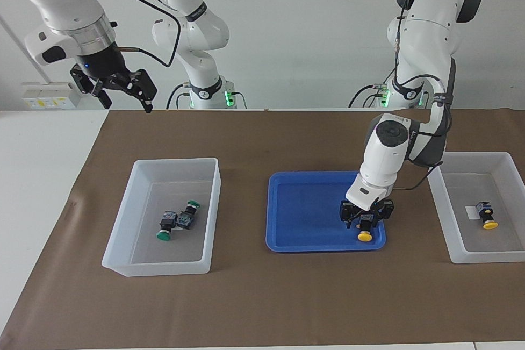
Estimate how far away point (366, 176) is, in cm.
76.0
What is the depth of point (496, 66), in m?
1.902
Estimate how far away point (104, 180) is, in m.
1.037
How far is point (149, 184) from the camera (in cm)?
102.9
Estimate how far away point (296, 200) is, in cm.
101.1
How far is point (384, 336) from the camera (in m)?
0.794
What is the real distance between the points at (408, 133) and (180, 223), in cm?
66.5
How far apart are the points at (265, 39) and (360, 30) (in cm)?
48.5
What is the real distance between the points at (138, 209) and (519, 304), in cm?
107.8
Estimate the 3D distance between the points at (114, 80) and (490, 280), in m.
1.007
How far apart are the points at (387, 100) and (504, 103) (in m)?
1.193
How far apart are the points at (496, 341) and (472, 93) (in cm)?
163.8
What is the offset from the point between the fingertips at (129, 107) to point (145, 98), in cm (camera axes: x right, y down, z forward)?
5.7, -1.0, -4.3
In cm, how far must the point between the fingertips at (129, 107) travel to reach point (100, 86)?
8.2
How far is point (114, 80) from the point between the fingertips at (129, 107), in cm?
9.3
